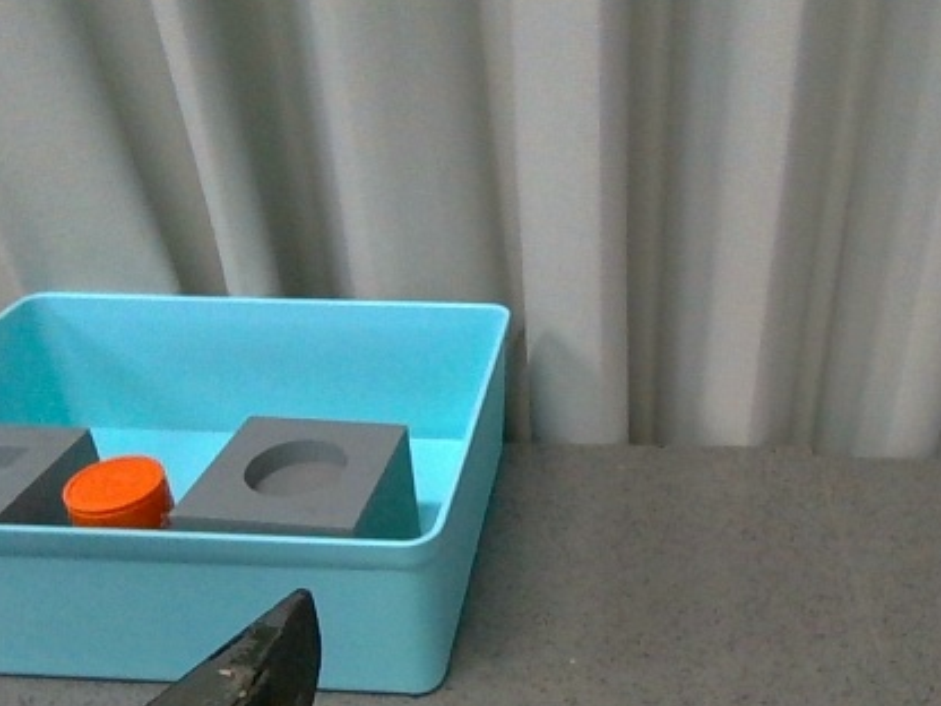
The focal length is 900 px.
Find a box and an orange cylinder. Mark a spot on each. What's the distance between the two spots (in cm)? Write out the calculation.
Box: pixel (168, 607), depth: about 40.0 cm
Orange cylinder: pixel (116, 494), depth: about 42.7 cm
Gap in the image plane: about 6.1 cm
Depth gap = 42.7 - 40.0 = 2.7 cm
Total distance = sqrt(gap in the image plane^2 + depth gap^2) = sqrt(6.1^2 + 2.7^2) = 6.7 cm
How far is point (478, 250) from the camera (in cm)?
59.1
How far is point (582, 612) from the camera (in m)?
0.479
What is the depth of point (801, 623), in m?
0.472
